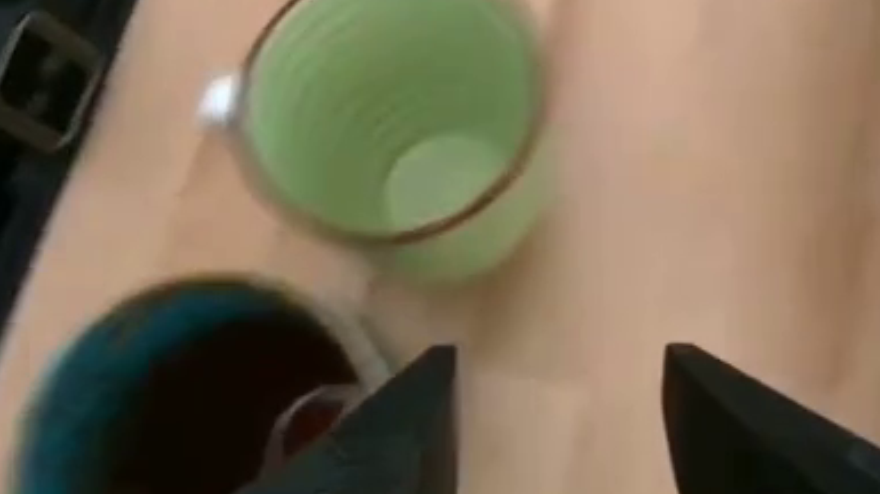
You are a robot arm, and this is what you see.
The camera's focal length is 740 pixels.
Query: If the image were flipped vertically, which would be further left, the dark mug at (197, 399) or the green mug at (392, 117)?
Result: the dark mug
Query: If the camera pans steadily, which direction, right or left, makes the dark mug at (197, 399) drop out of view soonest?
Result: right
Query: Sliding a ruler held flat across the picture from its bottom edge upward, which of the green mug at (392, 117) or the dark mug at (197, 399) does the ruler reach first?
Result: the dark mug
